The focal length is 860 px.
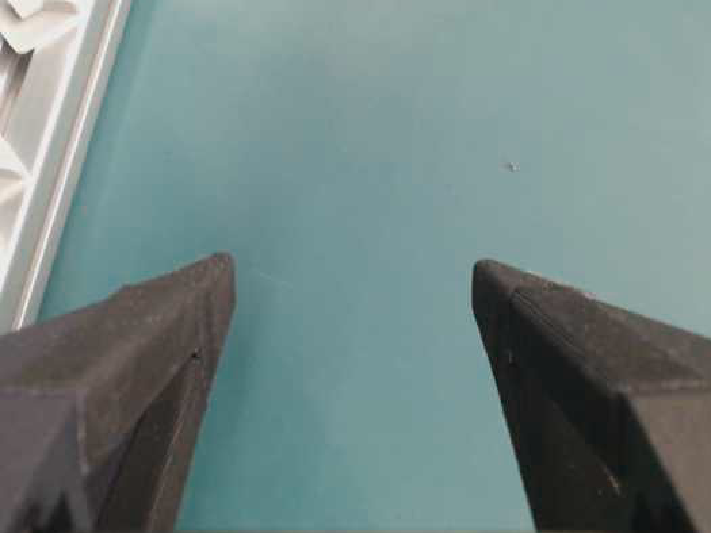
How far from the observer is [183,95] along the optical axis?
0.244 m

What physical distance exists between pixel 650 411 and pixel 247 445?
5.68 inches

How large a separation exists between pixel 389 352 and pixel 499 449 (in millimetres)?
37

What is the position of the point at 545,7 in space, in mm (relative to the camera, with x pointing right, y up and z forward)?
(57, 78, 259)

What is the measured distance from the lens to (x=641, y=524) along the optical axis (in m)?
0.090

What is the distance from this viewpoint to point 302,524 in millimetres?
216

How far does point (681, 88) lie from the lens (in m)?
0.255

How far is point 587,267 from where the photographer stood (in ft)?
0.781

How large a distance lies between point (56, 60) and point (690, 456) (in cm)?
17.8

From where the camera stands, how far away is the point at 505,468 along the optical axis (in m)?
0.222

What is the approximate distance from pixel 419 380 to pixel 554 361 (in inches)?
4.44

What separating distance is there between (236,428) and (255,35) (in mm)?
113

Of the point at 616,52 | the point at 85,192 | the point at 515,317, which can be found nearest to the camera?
the point at 515,317

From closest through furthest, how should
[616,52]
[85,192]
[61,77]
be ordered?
1. [61,77]
2. [85,192]
3. [616,52]

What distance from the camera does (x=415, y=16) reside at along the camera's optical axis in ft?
0.838

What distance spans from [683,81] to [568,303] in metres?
0.155

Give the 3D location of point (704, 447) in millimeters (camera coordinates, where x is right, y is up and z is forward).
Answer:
(35, -18, 89)

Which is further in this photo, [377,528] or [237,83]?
[237,83]

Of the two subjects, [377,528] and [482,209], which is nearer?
[377,528]

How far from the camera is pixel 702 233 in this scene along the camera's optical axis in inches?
9.56

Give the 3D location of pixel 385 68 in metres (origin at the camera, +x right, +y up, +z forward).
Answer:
(0.009, 0.058, 0.250)

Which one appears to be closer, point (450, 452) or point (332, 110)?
point (450, 452)

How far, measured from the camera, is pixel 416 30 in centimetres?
25.4
